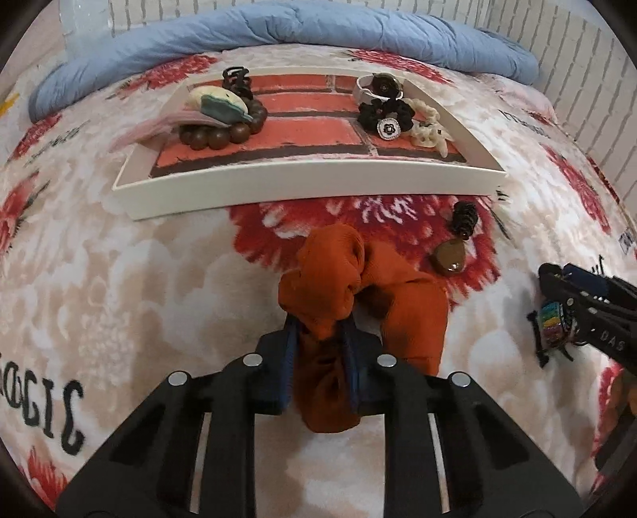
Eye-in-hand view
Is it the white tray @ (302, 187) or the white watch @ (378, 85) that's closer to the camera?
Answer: white tray
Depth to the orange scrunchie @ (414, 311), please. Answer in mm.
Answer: 100
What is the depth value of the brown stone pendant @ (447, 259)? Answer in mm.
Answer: 151
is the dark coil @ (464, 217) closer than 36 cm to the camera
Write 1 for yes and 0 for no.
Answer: 1
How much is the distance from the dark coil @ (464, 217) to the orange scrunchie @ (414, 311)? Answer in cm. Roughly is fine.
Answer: 11
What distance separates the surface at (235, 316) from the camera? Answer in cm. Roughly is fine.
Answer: 12
